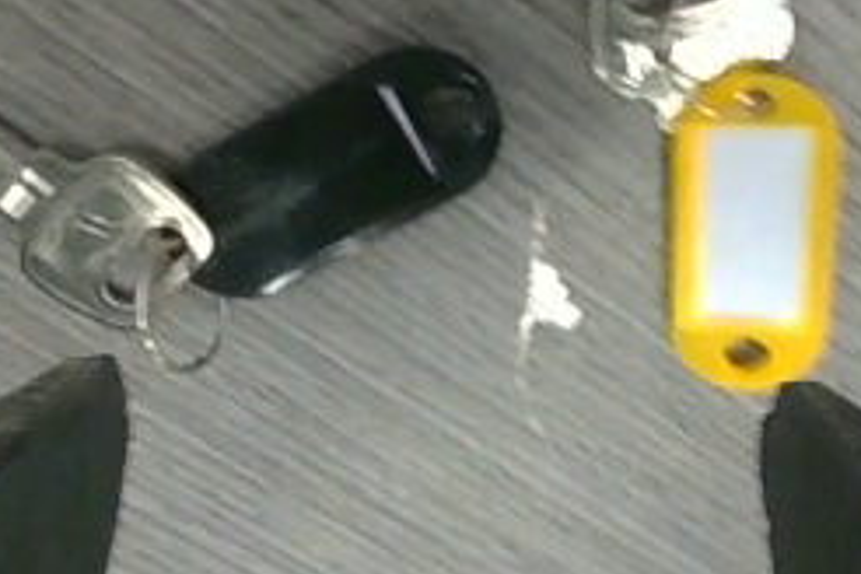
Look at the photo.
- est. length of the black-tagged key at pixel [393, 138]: 0.04 meters.
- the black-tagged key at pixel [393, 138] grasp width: 0.02 meters.
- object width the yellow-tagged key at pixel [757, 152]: 0.02 meters.
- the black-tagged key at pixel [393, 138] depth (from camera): 0.18 meters.
